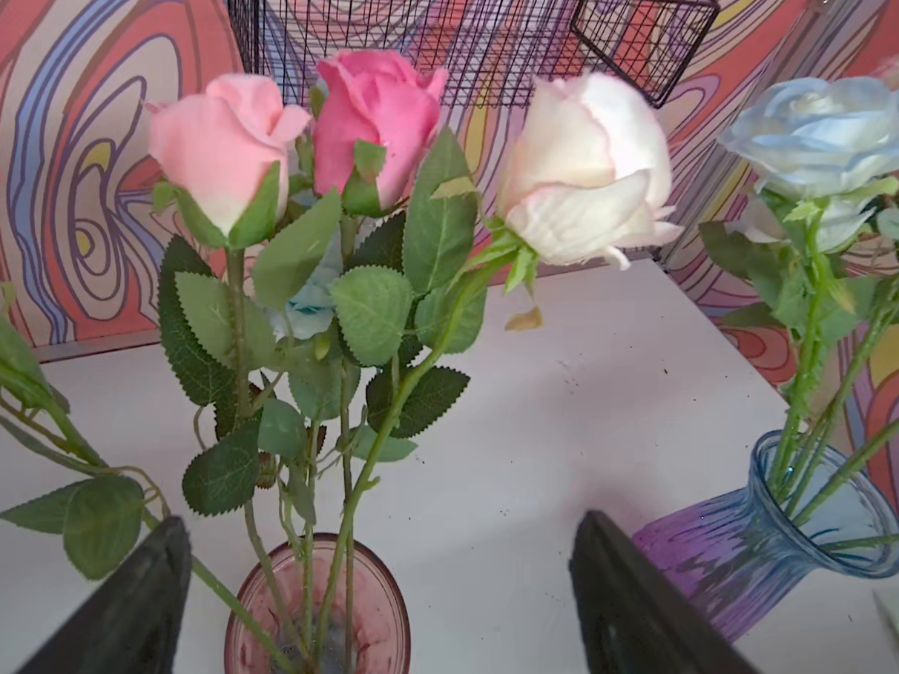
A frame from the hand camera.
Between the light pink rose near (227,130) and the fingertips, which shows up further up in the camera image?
In the camera image, the light pink rose near (227,130) appears further up.

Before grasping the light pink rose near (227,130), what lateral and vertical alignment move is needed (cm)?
I'd say 4.5 centimetres to the left and 5.3 centimetres up.

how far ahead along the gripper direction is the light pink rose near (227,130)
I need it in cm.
9.6 centimetres more.

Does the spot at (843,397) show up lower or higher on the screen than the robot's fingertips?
In the frame, the spot at (843,397) appears higher than the robot's fingertips.

